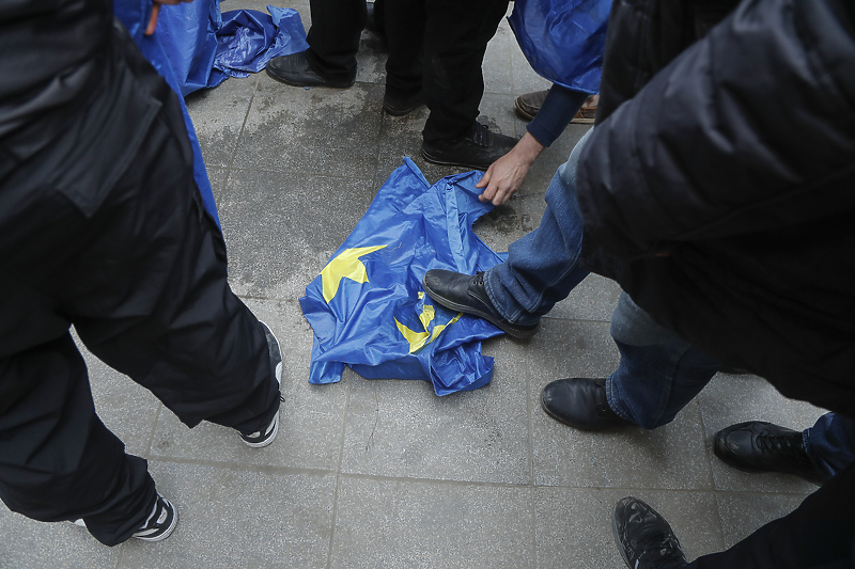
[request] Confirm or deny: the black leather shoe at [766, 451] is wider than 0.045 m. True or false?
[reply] true
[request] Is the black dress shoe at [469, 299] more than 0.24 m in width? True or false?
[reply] false
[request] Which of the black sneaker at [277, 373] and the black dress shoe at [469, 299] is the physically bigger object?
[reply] black dress shoe
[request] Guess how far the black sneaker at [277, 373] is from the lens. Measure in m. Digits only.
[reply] 1.49
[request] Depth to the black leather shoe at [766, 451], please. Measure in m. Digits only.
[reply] 1.43
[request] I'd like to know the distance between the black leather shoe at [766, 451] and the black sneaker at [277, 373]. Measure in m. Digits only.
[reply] 1.08
